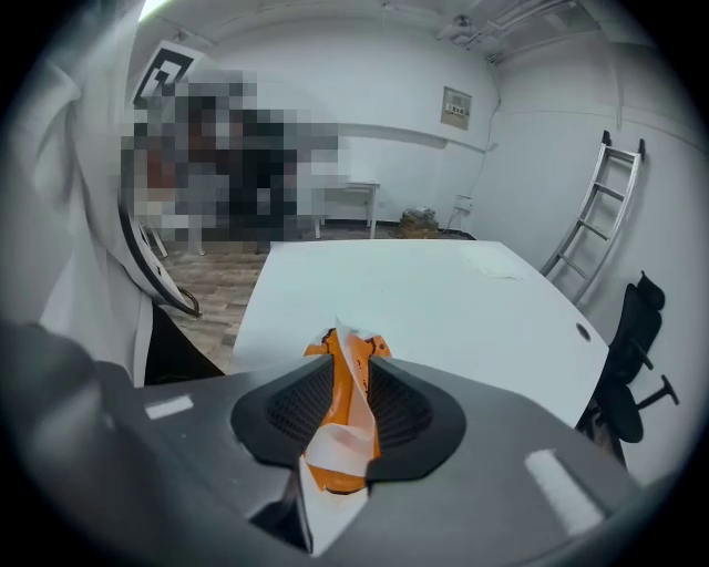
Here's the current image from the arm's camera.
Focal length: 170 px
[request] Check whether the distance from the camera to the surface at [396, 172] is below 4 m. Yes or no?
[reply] Yes
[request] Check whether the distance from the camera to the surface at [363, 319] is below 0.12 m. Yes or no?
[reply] No
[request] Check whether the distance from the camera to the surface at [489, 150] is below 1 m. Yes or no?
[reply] No
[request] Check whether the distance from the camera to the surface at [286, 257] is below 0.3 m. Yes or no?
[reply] No
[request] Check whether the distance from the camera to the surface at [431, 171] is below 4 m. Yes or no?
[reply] Yes
